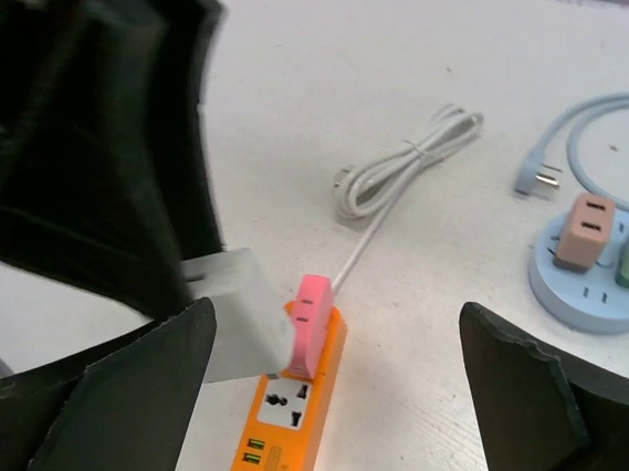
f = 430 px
Q: Were this image turned on its side counterclockwise, would the round blue socket hub @ (597, 303) be shown above or below the pink plug @ (311, 322)?
A: Above.
Q: Judging sizes from this photo as if everything were the same distance away, would you underestimate or overestimate the size of the adapter @ (234, 315) relative to the round blue socket hub @ (597, 303)?
A: Overestimate.
Q: Horizontally in the camera view, the space between the pink plug @ (311, 322) and the round blue socket hub @ (597, 303) lies on which side of the round blue socket hub @ (597, 303), left or right?
A: Left.
